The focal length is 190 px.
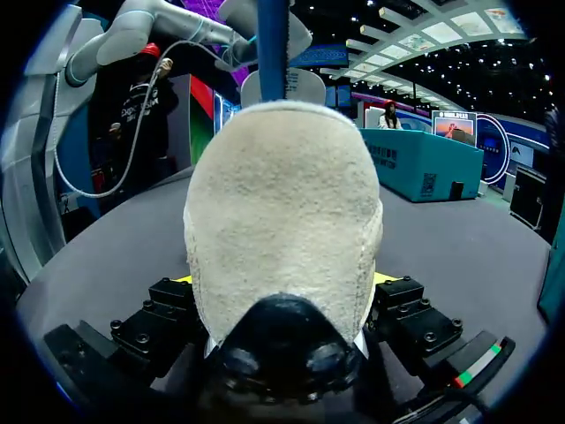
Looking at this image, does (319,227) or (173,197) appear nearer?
(319,227)

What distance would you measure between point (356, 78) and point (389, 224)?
26.743 feet

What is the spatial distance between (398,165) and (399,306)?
0.370 m

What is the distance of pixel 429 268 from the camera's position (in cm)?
13.9

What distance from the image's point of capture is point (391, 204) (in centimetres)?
30.3

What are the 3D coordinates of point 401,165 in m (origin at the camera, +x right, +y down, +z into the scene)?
(0.245, -0.080, 0.340)

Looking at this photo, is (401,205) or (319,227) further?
(401,205)

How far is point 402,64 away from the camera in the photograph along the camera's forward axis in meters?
4.854

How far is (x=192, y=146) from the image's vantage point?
4.241 metres

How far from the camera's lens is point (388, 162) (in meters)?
0.389

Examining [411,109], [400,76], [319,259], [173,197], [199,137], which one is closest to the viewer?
[319,259]

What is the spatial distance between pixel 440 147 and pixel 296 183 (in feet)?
1.255

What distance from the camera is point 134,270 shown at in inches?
5.32

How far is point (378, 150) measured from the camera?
43.4cm

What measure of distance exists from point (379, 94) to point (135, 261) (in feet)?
27.713

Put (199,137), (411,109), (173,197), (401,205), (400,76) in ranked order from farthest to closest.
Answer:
(411,109) > (400,76) > (199,137) > (173,197) > (401,205)

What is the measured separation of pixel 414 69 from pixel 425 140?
8505 millimetres

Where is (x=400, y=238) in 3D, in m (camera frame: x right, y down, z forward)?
(0.141, 0.044, 0.198)

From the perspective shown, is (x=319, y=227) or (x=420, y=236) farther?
(x=420, y=236)

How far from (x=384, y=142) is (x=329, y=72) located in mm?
7768

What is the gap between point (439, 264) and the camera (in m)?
0.142

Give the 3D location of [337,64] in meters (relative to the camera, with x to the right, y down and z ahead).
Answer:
(1.936, -5.198, 5.467)

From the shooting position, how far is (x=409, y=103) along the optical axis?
5914 millimetres
